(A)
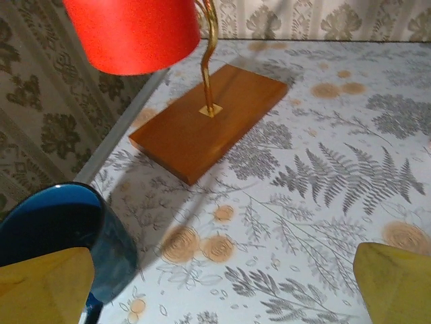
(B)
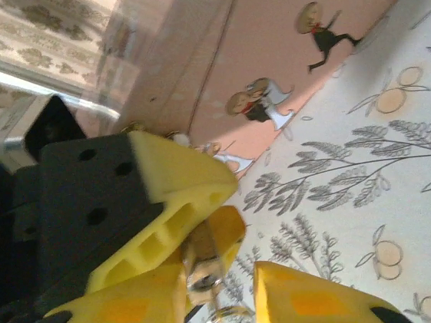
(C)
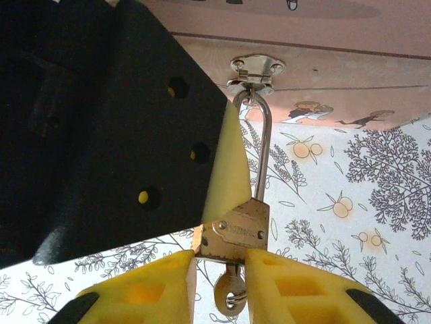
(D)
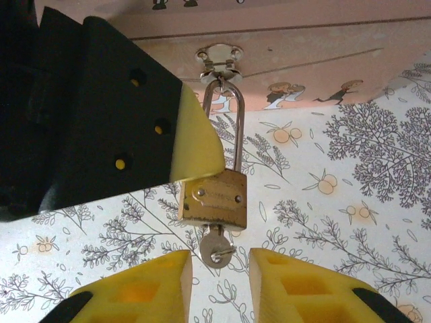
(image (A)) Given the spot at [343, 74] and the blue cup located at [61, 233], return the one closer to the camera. the blue cup located at [61, 233]
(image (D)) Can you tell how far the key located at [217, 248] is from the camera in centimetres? about 10.7cm
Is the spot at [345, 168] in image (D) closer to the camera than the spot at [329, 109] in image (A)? yes
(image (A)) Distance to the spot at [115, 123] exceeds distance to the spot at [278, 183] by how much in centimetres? about 18.4cm
